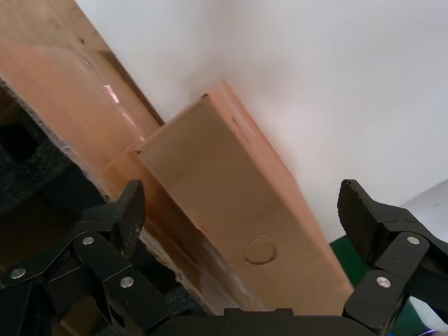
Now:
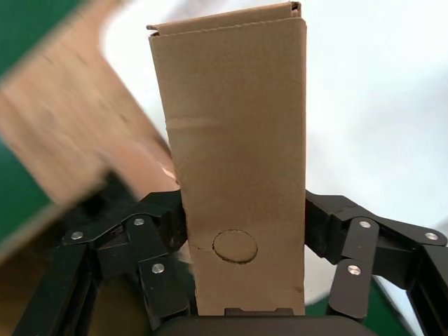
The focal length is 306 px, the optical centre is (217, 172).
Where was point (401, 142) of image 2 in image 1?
[419, 55]
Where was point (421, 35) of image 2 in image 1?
out of view
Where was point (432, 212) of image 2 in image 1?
[447, 152]
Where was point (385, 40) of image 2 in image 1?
out of view
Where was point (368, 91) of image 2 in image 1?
out of view
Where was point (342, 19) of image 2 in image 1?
out of view
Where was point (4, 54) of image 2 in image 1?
out of view
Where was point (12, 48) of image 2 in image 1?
out of view
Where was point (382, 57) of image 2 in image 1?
out of view
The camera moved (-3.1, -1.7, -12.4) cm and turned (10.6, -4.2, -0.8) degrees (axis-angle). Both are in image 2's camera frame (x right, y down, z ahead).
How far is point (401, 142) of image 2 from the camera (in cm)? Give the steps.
In image 1: (419, 55)
Lens distortion: small
Without the rotation = (419, 55) rotated by (-10.6, 4.2, 0.8) degrees = (442, 115)
Parallax in x = 442 - 401 = 41 px
Pixels from centre = 442 - 217 = 225 px
Depth = (focal length * move right - pixels from centre * move ahead) / parallax = (306 * (-3.1) - 225 * (-12.4)) / 41 = (-948.6 - (-2790)) / 41 = 1841.4 / 41 = 44.9 cm
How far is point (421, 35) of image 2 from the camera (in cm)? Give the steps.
In image 1: out of view, so can't triangulate
Depth by eye ≈ 41.8 cm
